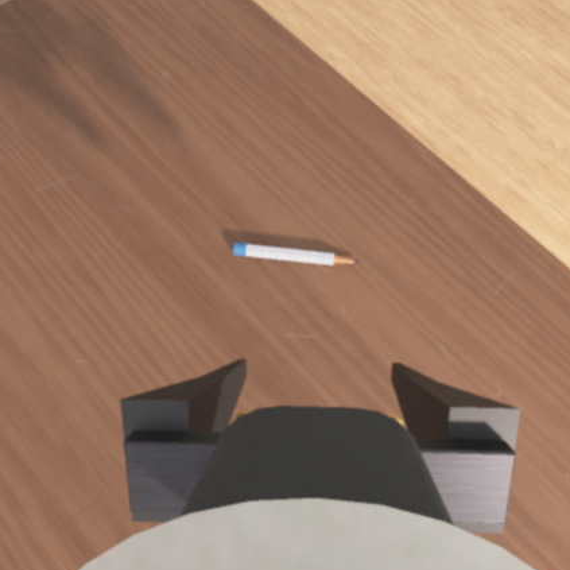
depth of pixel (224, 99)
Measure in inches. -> 13.6
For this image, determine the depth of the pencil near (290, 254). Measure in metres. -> 0.280
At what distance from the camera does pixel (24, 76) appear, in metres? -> 0.353
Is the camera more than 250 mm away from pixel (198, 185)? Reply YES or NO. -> YES
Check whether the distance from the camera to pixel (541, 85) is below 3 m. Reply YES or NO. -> YES
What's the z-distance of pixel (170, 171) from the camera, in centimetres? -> 31.8
